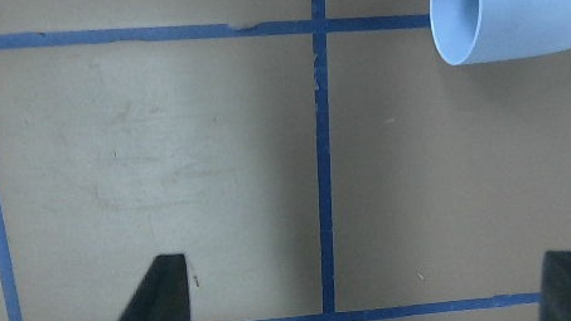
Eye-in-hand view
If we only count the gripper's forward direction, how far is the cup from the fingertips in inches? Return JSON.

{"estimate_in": 8.2}

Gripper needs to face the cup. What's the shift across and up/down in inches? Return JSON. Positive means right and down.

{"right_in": 3.6, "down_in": -2.7}

